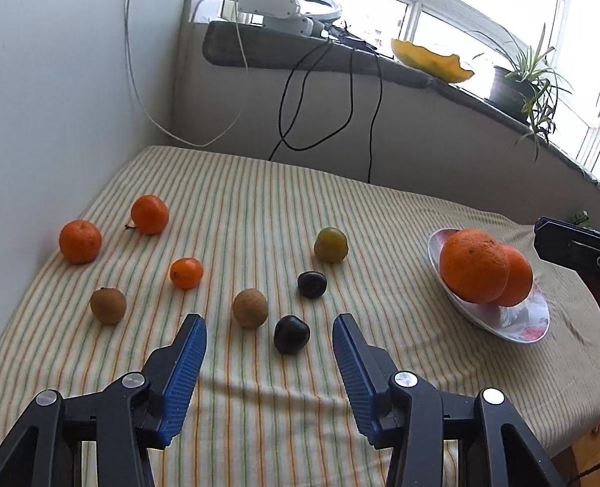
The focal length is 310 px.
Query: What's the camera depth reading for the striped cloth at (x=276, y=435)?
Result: Somewhere near 154 millimetres.
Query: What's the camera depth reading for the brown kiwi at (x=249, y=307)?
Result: Somewhere near 204 millimetres.
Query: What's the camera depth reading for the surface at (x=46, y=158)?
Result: Somewhere near 180 millimetres.
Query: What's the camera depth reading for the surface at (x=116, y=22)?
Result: Somewhere near 217 millimetres.
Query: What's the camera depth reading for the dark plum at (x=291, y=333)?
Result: Somewhere near 202 millimetres.
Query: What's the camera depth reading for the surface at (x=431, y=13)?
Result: Somewhere near 975 millimetres.
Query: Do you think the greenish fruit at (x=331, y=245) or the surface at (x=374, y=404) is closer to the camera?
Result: The nearer one is the surface at (x=374, y=404).
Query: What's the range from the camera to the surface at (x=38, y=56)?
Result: 127 millimetres from the camera.
